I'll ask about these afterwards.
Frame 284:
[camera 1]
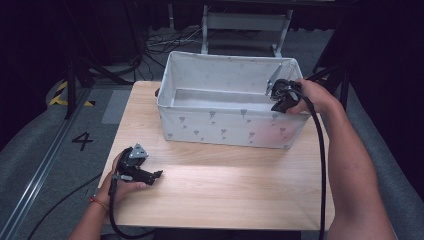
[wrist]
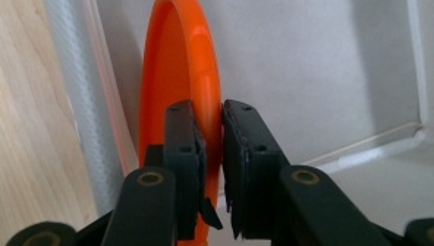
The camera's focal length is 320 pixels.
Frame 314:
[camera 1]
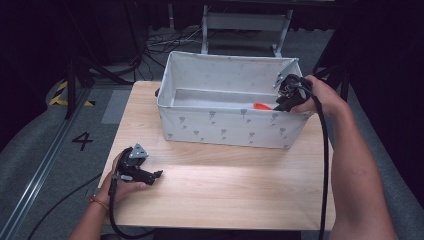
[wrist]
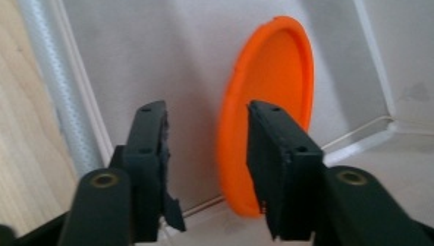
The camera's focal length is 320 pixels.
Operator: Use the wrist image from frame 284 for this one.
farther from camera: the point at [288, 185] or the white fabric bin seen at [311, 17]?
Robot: white fabric bin seen at [311, 17]
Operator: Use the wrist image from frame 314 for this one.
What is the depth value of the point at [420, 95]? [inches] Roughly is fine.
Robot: 12
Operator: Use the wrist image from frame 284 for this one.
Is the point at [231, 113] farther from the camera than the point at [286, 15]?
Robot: No.
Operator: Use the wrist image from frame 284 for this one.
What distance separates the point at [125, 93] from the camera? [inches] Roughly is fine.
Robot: 10
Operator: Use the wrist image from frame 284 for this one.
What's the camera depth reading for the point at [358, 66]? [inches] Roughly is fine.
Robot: 12
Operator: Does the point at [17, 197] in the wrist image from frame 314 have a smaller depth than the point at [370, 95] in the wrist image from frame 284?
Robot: Yes.
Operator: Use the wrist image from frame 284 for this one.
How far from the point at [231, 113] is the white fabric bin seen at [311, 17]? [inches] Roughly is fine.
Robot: 8
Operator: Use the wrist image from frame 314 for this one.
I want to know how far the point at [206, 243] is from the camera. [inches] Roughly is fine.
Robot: 11
